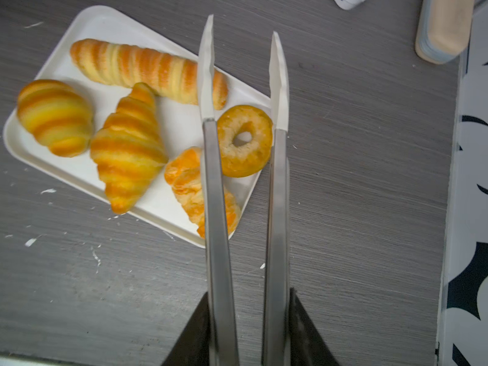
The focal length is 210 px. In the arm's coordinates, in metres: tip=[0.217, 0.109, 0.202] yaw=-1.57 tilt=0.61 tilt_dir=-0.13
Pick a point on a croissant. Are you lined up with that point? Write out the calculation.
Croissant: at (117, 64)
Going straight down, the gripper lands at: (235, 241)
Error right in the picture ≈ -0.152 m
Error up in the picture ≈ 0.214 m
Picture right, in the arm's axes = (cos(yaw), sin(yaw)) = (cos(-1.57), sin(-1.57)) = (0.001, -1.000)
Picture up, in the arm's axes = (-sin(yaw), cos(yaw)) = (1.000, 0.001)
Move = error right × picture right + error up × picture up = -0.152 × (0.001, -1.000) + 0.214 × (1.000, 0.001) = (0.214, 0.152) m
Target = tip + move = (0.217, 0.109) + (0.214, 0.152) = (0.431, 0.261) m
Length of the move = √(0.214² + 0.152²) = 0.262 m
Lined up (within 0.02 m)? 0.262 ≥ 0.02, so no
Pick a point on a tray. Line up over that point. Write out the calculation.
Tray: at (100, 23)
Going straight down, the gripper lands at: (235, 241)
Error right in the picture ≈ -0.191 m
Error up in the picture ≈ 0.288 m
Picture right, in the arm's axes = (cos(yaw), sin(yaw)) = (cos(-1.57), sin(-1.57)) = (0.001, -1.000)
Picture up, in the arm's axes = (-sin(yaw), cos(yaw)) = (1.000, 0.001)
Move = error right × picture right + error up × picture up = -0.191 × (0.001, -1.000) + 0.288 × (1.000, 0.001) = (0.288, 0.191) m
Target = tip + move = (0.217, 0.109) + (0.288, 0.191) = (0.505, 0.300) m
Length of the move = √(0.288² + 0.191²) = 0.346 m
Already lined up (within 0.02 m)? 0.346 ≥ 0.02, so no
